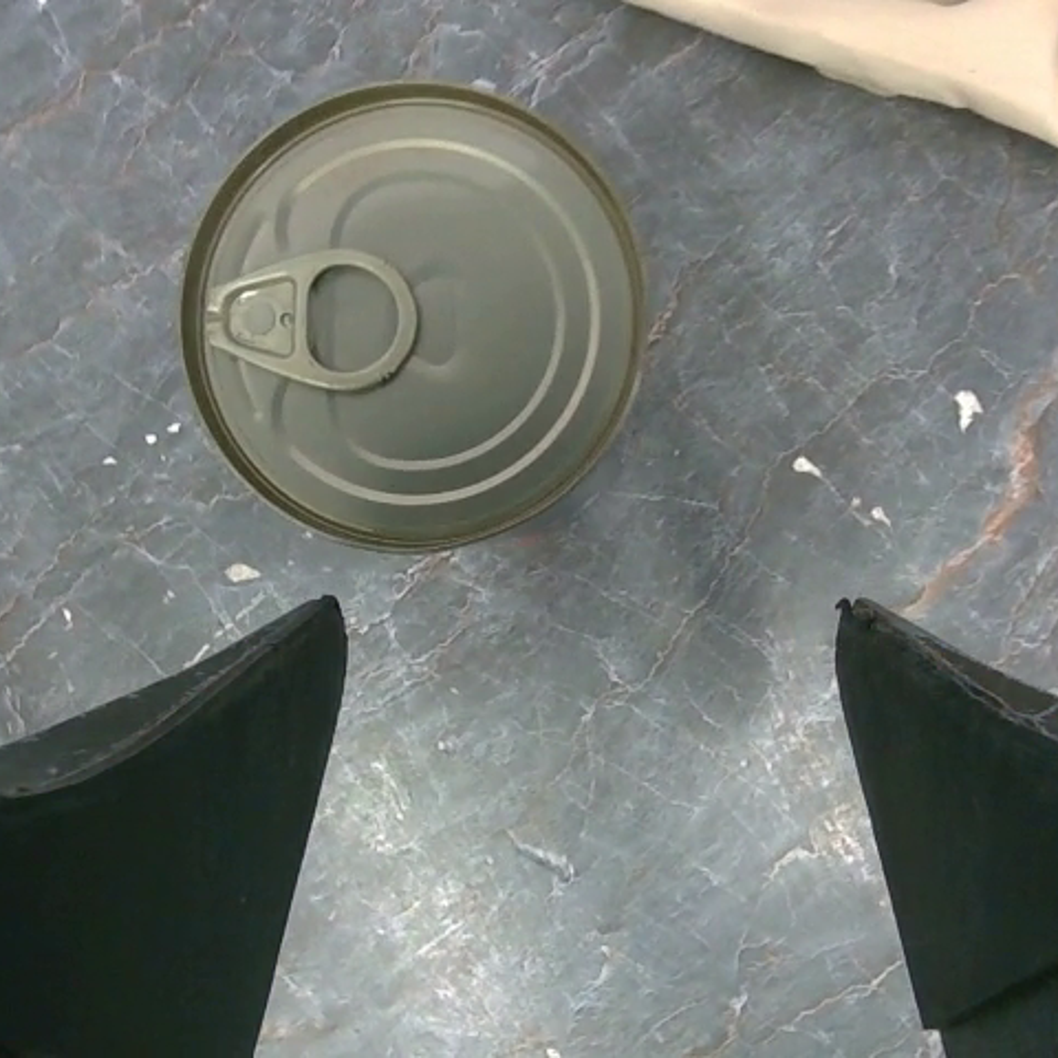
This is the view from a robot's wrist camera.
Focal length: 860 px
Question: The dark round tin: how wide?
Answer: 2.9 inches.

Question: What distance is the dark round tin from the camera at?
Answer: 5.4 inches.

